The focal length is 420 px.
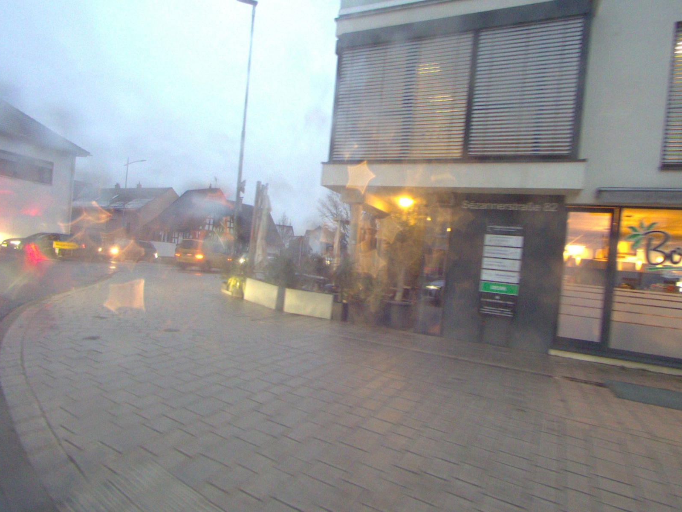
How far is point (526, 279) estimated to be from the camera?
27.1 feet

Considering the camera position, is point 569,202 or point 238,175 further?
point 238,175

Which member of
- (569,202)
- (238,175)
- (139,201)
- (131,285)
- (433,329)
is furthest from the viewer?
(139,201)

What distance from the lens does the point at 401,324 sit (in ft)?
31.3

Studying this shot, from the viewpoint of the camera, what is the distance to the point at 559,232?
318 inches

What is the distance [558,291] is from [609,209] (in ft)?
5.51

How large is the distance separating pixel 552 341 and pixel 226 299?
24.3ft

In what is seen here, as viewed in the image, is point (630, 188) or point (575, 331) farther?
point (575, 331)

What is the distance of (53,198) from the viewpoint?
103 ft

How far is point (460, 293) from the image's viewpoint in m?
8.72

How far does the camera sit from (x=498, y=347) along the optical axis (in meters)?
8.28

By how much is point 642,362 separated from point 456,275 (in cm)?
342

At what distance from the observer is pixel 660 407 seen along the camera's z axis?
17.3 ft

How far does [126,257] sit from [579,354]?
2818 centimetres

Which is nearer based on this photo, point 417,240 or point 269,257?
point 417,240

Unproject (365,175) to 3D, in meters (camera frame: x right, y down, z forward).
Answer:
(0.50, -1.64, 8.98)

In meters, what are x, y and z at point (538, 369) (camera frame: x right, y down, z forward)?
(3.68, 2.04, 7.98)

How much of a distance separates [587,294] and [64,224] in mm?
36065

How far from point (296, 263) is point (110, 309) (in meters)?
4.33

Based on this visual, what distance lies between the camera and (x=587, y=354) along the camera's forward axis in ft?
25.5

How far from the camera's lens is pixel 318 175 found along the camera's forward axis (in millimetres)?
9281

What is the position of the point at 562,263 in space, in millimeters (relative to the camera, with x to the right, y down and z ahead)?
(4171, 149, 8144)

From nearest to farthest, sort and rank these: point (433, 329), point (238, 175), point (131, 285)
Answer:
point (433, 329)
point (131, 285)
point (238, 175)
